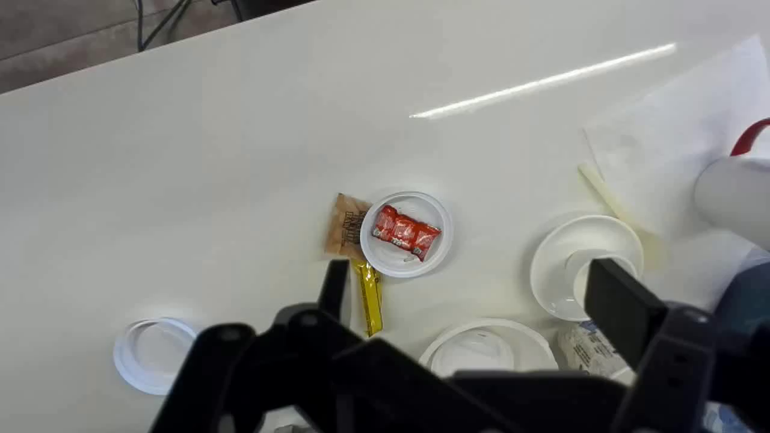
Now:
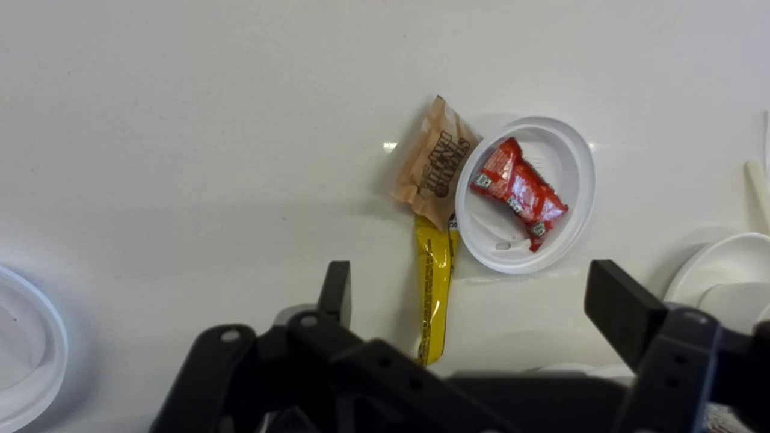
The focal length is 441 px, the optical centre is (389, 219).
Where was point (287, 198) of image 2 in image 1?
[280, 261]
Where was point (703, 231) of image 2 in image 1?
[557, 217]
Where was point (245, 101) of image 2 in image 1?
[245, 222]
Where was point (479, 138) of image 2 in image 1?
[368, 208]
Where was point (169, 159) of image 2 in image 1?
[221, 257]
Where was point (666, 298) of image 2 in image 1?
[538, 266]
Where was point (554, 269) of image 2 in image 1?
[449, 264]
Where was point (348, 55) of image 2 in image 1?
[287, 185]
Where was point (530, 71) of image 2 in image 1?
[392, 161]
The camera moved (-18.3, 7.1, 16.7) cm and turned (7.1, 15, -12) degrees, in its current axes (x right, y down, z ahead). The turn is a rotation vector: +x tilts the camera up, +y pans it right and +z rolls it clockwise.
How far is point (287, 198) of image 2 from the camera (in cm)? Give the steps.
Match in image 1: (280, 261)
Lens distortion: small
Without the rotation = (280, 261) rotated by (-7.1, -15, 12) degrees = (129, 285)
Shift in x = 129 - 287 = -158 px
Pixels from centre = 129 - 389 = -260 px
Depth = (focal length * move right - pixels from centre * move ahead) / shift = (441 * (-18.3) - (-260) * 16.7) / (-158) = (-8070.3 - (-4342)) / (-158) = -3728.3 / (-158) = 23.6 cm
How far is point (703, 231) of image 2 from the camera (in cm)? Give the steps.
Match in image 1: (557, 217)
Lens distortion: small
Without the rotation = (557, 217) rotated by (-7.1, -15, 12) degrees = (427, 292)
Shift in x = 427 - 703 = -276 px
Pixels from centre = 427 - 389 = 38 px
Depth = (focal length * move right - pixels from centre * move ahead) / shift = (441 * (-18.3) - 38 * 16.7) / (-276) = (-8070.3 - 634.6) / (-276) = -8704.9 / (-276) = 31.5 cm
